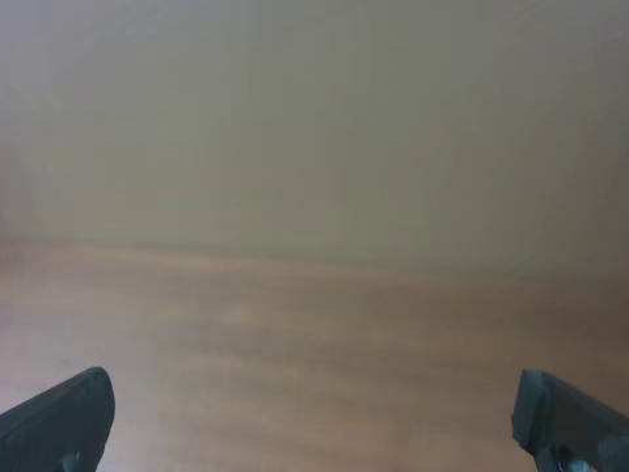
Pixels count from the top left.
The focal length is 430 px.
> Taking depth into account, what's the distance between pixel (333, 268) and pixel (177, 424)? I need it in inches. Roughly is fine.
13 in
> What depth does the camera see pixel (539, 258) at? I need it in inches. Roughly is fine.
23 in
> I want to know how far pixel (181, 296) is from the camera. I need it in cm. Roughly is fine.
60 cm
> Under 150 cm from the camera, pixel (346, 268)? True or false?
true
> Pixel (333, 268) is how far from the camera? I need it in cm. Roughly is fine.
66 cm
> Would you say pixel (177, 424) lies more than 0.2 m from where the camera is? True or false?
true
